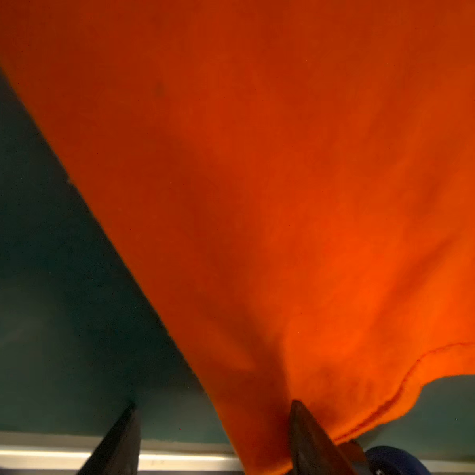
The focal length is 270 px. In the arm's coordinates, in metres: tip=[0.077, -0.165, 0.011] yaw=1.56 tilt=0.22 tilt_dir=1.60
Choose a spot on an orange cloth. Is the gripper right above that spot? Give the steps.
Orange cloth: at (331, 165)
Going straight down, the gripper lands at: (213, 403)
Gap right in the picture ≈ 0.035 m
Gap up in the picture ≈ 0.074 m
Picture right, in the arm's axes = (cos(yaw), sin(yaw)) = (cos(1.56), sin(1.56)) = (0.011, 1.000)
Picture up, in the arm's axes = (-sin(yaw), cos(yaw)) = (-1.000, 0.011)
Move = gap right × picture right + gap up × picture up = 0.035 × (0.011, 1.000) + 0.074 × (-1.000, 0.011) = (-0.074, 0.036) m
Goal = tip + move = (0.077, -0.165) + (-0.074, 0.036) = (0.003, -0.129) m
Length of the move = √((-0.074)² + 0.036²) = 0.082 m
Lined up (within 0.02 m)? 0.082 ≥ 0.02, so no
